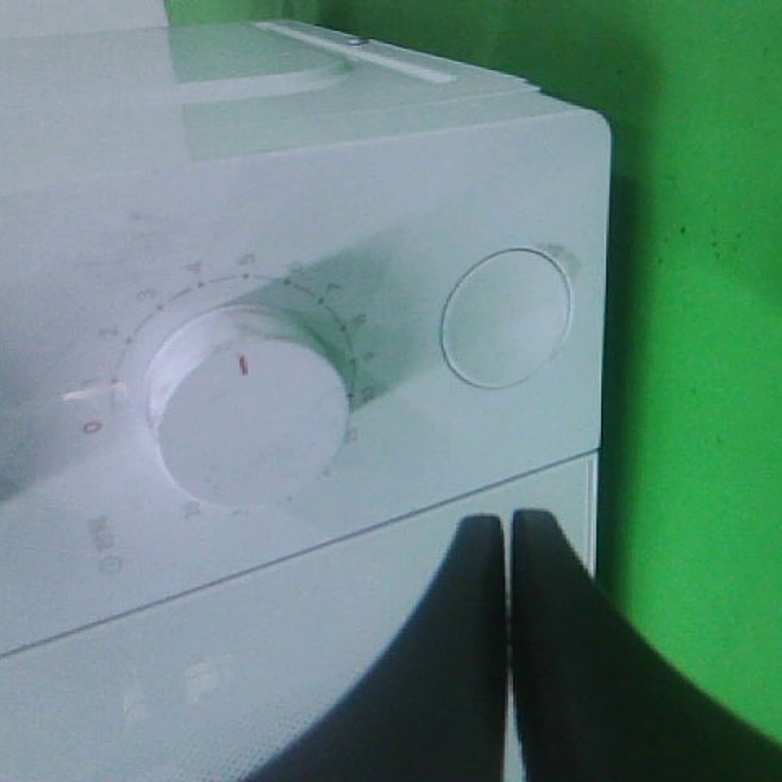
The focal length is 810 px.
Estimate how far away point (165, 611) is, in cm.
18.3
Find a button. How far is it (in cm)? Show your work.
Pixel: (504, 315)
Edge pixels: (454, 370), (558, 267)
Size in pixels = √((558 − 454)² + (370 − 267)²) = 146 px
Real size ≈ 3.5 cm
Distance from the camera = focal length × real size ÷ size in pixels = 810 × 3.5 ÷ 146 = 19.4 cm
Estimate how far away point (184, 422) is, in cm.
15.0
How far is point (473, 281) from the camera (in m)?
0.183
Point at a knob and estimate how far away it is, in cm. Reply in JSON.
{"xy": [246, 403], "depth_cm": 15.4}
